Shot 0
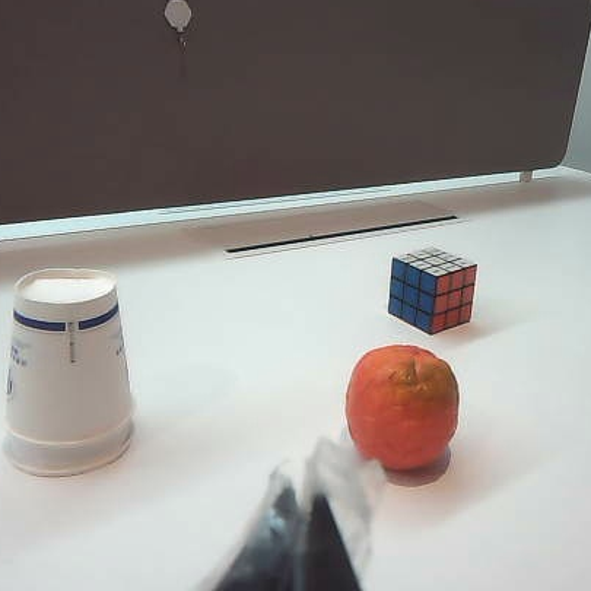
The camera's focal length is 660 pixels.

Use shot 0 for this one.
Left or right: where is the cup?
Left.

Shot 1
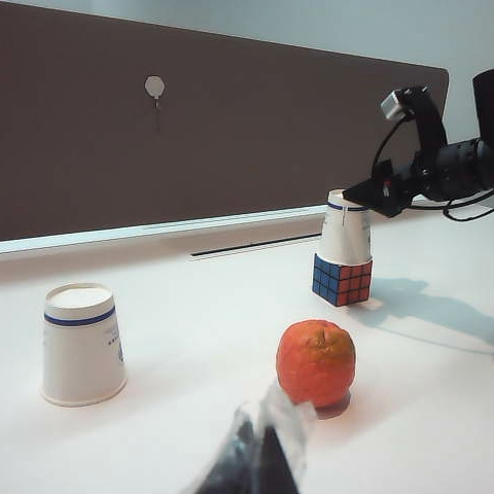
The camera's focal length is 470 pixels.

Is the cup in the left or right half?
Left.

